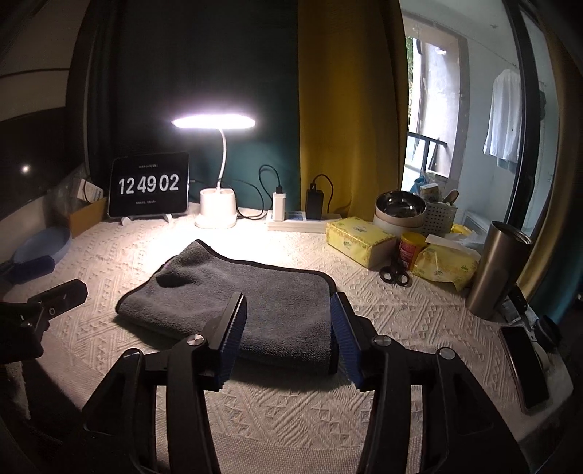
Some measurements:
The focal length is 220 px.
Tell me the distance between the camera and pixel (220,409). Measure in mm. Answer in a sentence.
The picture puts pixel (220,409) at a depth of 164 mm.
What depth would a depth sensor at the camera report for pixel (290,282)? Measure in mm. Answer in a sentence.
The picture puts pixel (290,282) at a depth of 342 mm.
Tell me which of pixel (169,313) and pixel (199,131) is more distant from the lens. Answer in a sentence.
When pixel (169,313) and pixel (199,131) are compared by camera distance, the farther is pixel (199,131).
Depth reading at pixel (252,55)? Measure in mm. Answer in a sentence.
The depth of pixel (252,55) is 401 mm.
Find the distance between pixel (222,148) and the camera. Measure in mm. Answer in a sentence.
The distance from the camera to pixel (222,148) is 537 mm.
